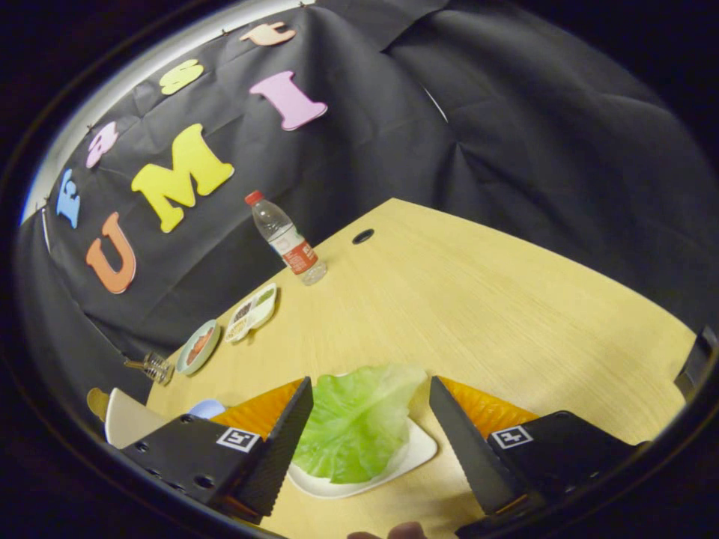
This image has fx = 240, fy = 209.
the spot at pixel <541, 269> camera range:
19.8 centimeters.
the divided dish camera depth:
50.9 centimeters.
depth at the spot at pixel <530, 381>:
12.3 centimeters.
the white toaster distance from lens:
Can't see any white toaster.
